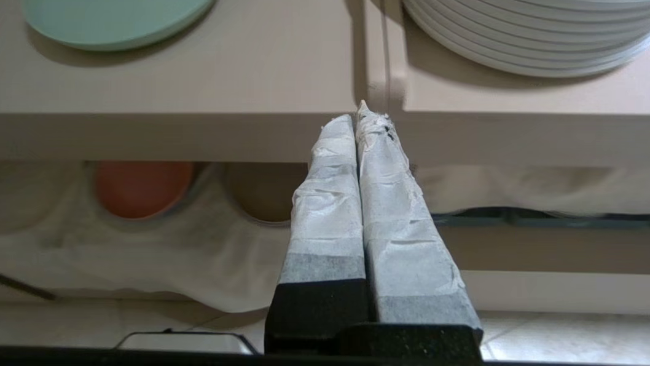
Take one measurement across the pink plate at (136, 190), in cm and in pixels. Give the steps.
Actual size ≈ 16.6 cm
Endpoints: (95, 190), (185, 191)
Size in pixels = √((185 - 95)² + (191 - 190)²) = 90 px
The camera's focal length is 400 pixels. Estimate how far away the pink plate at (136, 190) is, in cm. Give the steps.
Distance = focal length × actual size / size in pixels = 400 × 16.6 / 90 = 73.8 cm
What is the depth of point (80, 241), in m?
0.742
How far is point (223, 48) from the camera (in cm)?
33.3
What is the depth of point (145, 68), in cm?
32.6
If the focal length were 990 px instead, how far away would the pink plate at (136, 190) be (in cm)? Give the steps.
Distance = focal length × actual size / size in pixels = 990 × 16.6 / 90 = 182.6 cm
